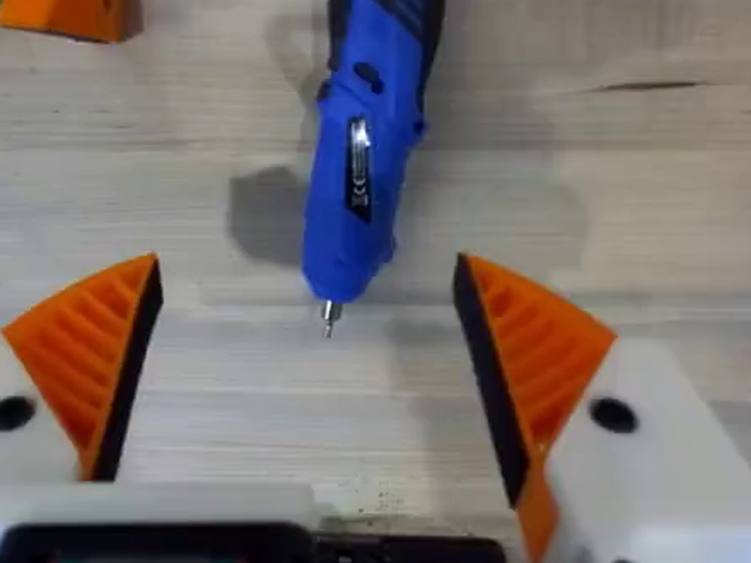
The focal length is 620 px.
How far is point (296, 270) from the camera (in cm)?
35.9
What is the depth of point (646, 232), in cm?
34.3
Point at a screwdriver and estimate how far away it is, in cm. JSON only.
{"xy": [369, 120], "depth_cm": 29.3}
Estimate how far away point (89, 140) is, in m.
0.34
